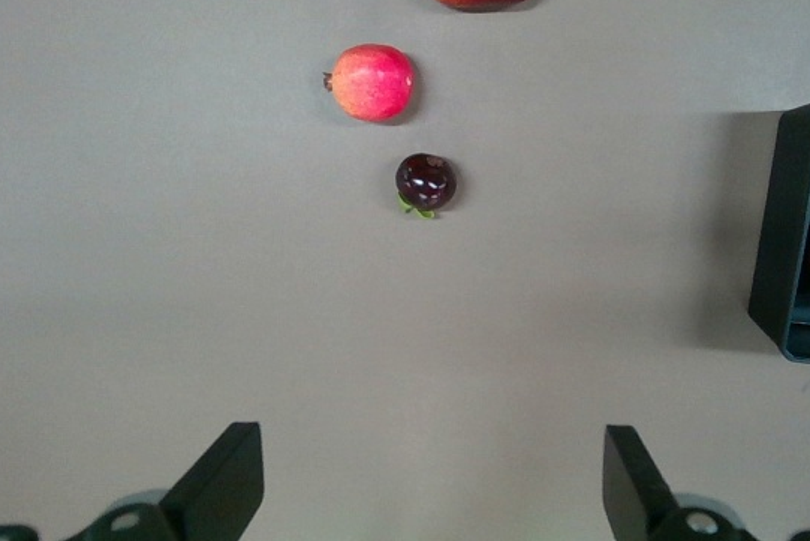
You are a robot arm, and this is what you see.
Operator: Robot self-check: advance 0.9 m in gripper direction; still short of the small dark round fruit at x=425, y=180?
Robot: no
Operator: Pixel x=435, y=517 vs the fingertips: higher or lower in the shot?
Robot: Pixel x=435, y=517 is lower in the shot.
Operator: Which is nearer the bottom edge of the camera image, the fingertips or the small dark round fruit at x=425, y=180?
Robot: The fingertips are closer to the bottom edge than the small dark round fruit at x=425, y=180.
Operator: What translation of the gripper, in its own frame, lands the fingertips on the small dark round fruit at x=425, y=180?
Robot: Move the gripper 33 mm to the left, 80 mm up and 415 mm forward.
